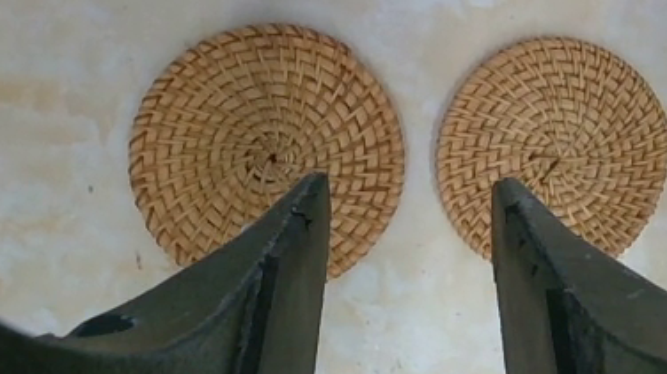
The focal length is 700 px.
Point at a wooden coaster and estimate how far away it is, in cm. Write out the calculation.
Position in the image: (268, 105)
Edge pixels: (132, 136), (402, 159)
Size in pixels = √((402 - 132)² + (159 - 136)²) = 271 px
Real size ≈ 10.7 cm
Distance from the camera = focal length · real size / size in pixels = 700 · 10.7 / 271 = 27.6 cm
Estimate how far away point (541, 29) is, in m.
0.29
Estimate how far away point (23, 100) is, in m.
0.27
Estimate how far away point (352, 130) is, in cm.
27.9
